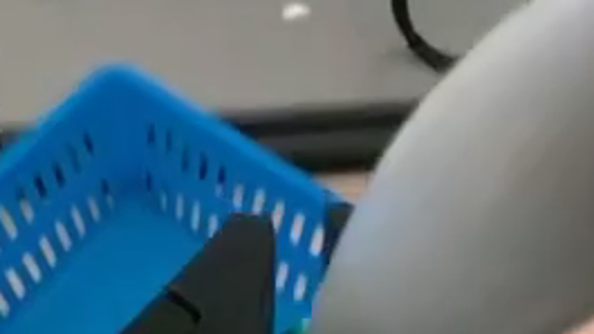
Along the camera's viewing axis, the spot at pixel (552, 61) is 5.4cm out.
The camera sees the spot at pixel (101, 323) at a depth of 23.4cm.
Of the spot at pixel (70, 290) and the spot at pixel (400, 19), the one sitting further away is the spot at pixel (400, 19).
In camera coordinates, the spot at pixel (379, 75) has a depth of 143.6cm.
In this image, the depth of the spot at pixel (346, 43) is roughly 147.5cm.
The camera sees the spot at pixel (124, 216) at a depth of 25.6cm.
